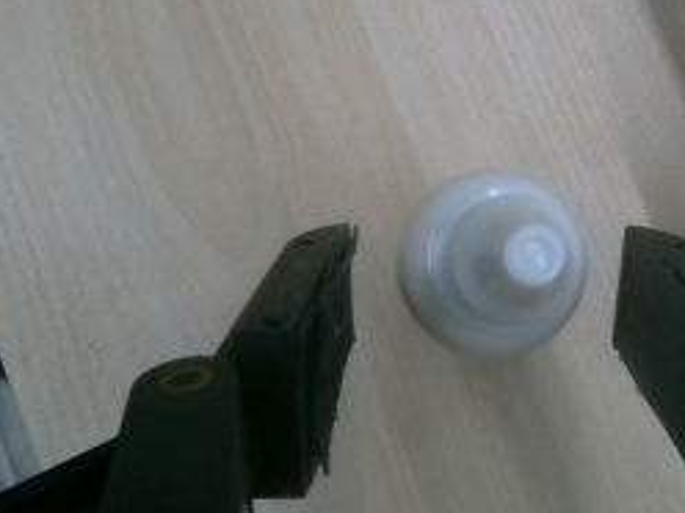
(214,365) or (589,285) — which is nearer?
(214,365)

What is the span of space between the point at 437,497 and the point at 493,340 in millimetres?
40

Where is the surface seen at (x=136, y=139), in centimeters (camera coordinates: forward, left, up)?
(15.1, 4.8, 2.8)

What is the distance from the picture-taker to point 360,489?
144 millimetres

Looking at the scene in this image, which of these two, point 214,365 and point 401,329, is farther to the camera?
point 401,329

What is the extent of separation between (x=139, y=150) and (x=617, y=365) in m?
0.126

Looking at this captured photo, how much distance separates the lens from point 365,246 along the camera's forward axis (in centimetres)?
14.4

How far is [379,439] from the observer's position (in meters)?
0.143

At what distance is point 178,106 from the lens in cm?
14.9

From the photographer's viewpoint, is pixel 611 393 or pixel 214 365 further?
pixel 611 393

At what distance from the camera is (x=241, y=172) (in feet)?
0.484

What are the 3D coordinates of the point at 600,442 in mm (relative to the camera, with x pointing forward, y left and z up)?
(138, -62, -45)

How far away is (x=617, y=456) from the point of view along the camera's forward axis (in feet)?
0.450

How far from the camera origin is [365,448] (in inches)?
5.66

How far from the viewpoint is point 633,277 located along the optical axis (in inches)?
3.55

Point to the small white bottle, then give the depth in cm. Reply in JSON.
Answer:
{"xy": [495, 260], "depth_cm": 12.6}

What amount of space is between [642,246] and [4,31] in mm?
153

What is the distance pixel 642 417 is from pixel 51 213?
5.88 inches
